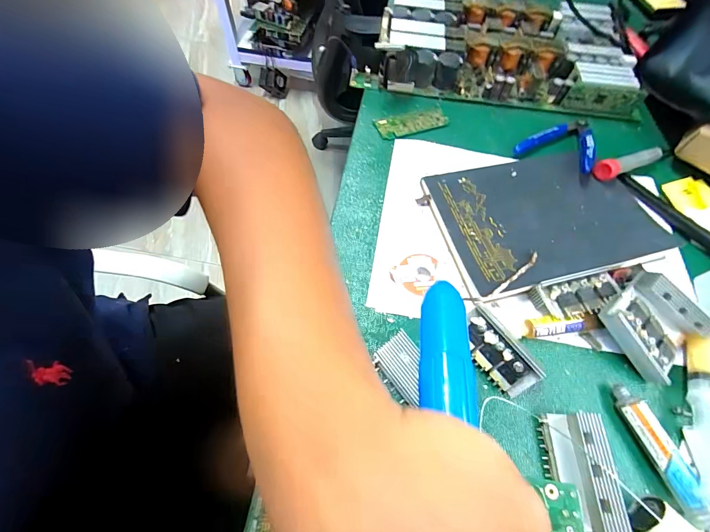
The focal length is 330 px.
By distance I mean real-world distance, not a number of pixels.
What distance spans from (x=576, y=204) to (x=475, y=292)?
16.3 centimetres

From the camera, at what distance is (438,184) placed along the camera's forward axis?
342 millimetres

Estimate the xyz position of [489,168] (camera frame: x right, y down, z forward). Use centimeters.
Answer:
(14.6, -10.5, 36.1)

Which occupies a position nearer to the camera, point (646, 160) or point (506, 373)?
point (506, 373)

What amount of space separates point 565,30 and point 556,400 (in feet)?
1.631

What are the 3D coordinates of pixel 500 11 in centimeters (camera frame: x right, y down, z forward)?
(20.3, -35.4, 46.4)

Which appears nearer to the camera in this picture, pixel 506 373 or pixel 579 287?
pixel 506 373

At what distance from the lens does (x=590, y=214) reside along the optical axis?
0.335 m

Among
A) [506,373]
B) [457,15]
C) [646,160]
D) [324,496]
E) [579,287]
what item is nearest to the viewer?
[324,496]

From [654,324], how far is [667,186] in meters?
0.199

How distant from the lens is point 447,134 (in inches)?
15.54

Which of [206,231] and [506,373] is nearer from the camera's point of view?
[506,373]

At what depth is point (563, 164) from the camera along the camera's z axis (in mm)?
368

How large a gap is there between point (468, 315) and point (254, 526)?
20.2 cm

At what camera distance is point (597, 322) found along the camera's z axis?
0.283m

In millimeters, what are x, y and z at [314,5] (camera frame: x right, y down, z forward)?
(-169, -1098, 1404)

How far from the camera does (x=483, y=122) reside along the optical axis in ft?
1.343

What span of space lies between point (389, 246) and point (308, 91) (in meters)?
1.572

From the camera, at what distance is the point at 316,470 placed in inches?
4.42

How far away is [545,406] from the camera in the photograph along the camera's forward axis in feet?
0.852

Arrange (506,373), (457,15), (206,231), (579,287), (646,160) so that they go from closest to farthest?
(506,373) < (579,287) < (646,160) < (457,15) < (206,231)

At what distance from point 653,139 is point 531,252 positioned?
28.0cm

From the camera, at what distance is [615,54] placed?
427 mm
